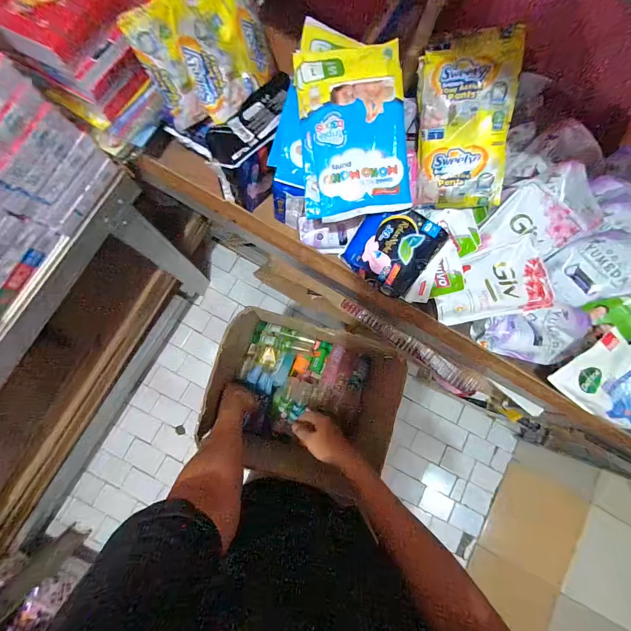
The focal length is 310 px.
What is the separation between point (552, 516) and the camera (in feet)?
5.390

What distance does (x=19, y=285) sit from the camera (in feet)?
1.737

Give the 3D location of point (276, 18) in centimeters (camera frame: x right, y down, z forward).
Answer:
(-8.3, -63.1, 65.0)

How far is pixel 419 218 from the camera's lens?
18.84 inches

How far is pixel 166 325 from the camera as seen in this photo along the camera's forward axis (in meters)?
1.222

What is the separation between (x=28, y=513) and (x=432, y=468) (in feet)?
4.862

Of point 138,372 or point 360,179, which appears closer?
point 360,179

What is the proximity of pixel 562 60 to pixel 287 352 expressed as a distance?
0.803m

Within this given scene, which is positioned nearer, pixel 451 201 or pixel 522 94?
pixel 451 201

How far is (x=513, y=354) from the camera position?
0.585 metres

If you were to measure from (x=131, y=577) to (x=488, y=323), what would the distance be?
1.997 feet

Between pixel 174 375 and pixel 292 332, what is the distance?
73.8cm

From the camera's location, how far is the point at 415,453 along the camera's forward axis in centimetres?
133.9

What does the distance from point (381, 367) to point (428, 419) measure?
27.97 inches

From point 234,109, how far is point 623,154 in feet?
2.076

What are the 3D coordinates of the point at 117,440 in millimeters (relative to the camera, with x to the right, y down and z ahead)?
(-793, 503, 1223)

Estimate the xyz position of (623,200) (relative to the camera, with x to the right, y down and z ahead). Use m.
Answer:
(0.484, -0.181, 0.479)

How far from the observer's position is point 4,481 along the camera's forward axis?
883mm

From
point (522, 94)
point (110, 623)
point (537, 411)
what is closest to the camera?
point (110, 623)

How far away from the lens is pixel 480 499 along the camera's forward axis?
1305mm

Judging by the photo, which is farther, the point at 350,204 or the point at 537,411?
the point at 537,411

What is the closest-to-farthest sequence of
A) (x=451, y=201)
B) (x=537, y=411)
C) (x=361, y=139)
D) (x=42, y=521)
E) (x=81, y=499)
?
1. (x=361, y=139)
2. (x=451, y=201)
3. (x=537, y=411)
4. (x=42, y=521)
5. (x=81, y=499)

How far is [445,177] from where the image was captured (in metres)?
0.502
